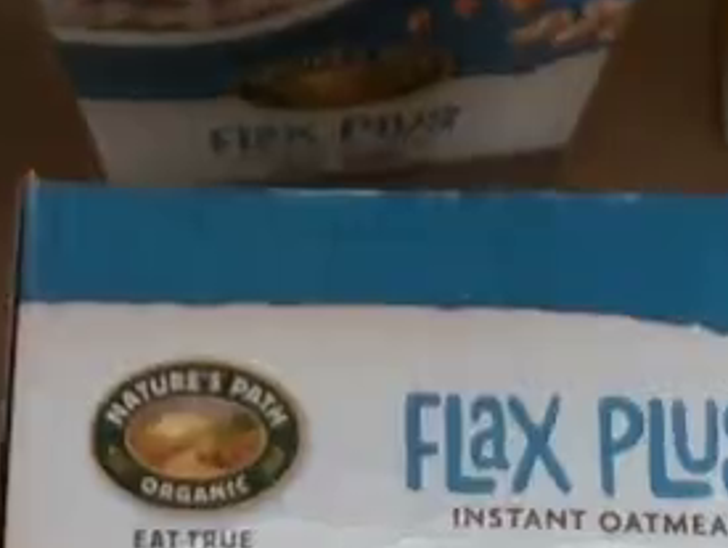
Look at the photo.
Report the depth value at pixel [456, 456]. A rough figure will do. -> ~22 cm
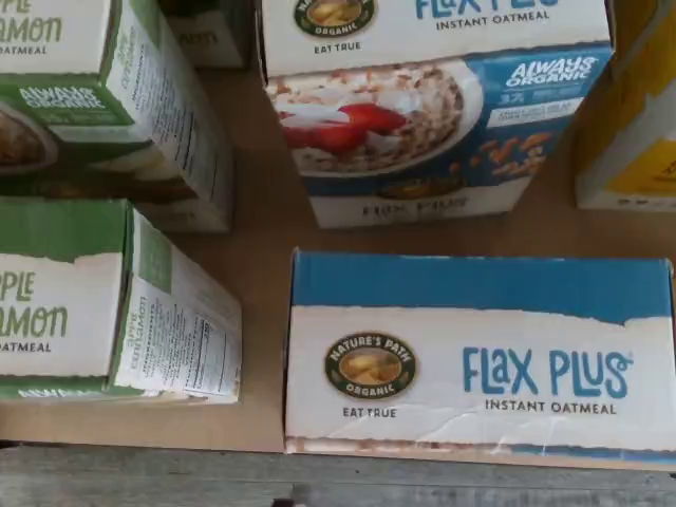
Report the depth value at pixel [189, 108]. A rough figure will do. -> ~33 cm
